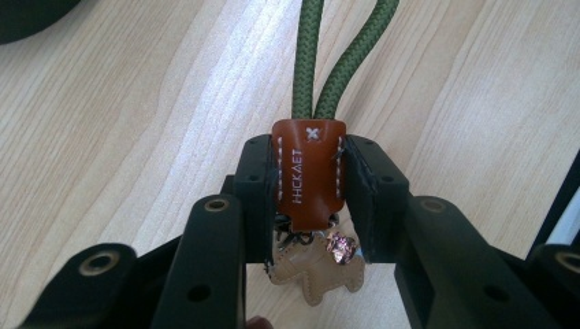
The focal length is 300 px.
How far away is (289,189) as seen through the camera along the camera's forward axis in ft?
0.299

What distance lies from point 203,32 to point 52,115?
0.303 ft

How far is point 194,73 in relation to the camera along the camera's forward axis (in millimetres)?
162

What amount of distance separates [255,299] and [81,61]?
16.0 cm

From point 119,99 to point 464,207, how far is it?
0.201m

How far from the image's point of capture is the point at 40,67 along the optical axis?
158 mm

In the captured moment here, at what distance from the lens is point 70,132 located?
0.520ft

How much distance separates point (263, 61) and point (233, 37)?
0.82 inches

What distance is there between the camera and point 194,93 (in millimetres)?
162

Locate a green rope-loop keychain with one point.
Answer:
[328, 62]

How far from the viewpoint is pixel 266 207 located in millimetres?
80

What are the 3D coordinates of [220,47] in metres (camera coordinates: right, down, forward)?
(-0.038, -0.065, 0.163)

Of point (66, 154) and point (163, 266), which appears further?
point (66, 154)

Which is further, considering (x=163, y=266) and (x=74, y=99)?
(x=74, y=99)

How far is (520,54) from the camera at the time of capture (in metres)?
0.172

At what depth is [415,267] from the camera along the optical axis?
70 mm

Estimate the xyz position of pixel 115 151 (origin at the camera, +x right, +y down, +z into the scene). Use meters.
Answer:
(-0.094, -0.007, 0.159)

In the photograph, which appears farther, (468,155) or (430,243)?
(468,155)
